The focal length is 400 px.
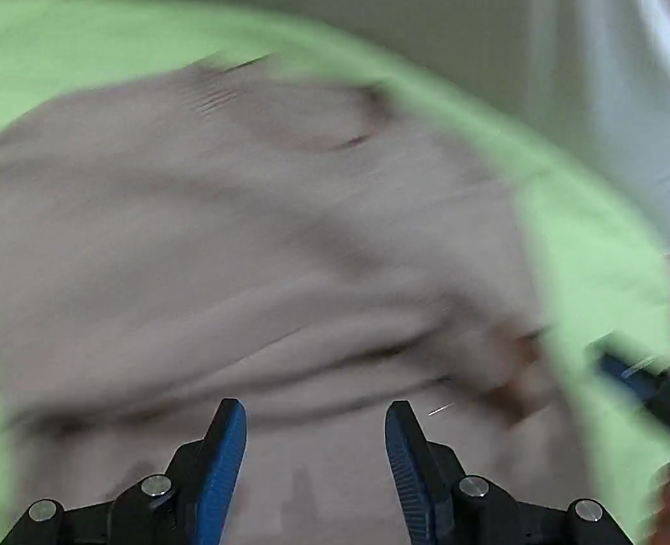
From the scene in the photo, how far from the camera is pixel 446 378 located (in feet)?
0.94

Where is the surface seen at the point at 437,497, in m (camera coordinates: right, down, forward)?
(0.023, 0.048, 0.074)

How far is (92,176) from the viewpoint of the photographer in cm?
21.1

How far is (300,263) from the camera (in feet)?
0.81

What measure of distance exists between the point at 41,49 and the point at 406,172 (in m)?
0.33

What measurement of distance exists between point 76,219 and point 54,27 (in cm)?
20.6

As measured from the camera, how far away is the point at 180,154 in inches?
9.39

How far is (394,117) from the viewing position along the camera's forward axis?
0.34m

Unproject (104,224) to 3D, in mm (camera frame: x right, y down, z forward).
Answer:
(-132, -30, 202)

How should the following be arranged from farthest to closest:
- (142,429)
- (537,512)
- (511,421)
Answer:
1. (511,421)
2. (142,429)
3. (537,512)

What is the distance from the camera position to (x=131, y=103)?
239 mm

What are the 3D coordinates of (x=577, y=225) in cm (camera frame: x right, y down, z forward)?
(30.4, -6.4, 43.2)

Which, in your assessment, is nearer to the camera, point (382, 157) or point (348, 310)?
point (348, 310)

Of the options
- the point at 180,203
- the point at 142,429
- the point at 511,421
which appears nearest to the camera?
the point at 142,429

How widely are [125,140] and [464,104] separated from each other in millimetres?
330

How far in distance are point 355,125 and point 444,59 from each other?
13.2 centimetres

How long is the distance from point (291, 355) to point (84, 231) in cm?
14.4

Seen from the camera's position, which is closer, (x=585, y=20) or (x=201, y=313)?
(x=201, y=313)

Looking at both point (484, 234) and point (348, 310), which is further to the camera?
point (484, 234)

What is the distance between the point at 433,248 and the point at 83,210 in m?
0.25

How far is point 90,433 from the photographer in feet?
0.52

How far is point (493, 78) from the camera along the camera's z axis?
1.171 ft

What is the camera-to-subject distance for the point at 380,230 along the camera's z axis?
29.3cm
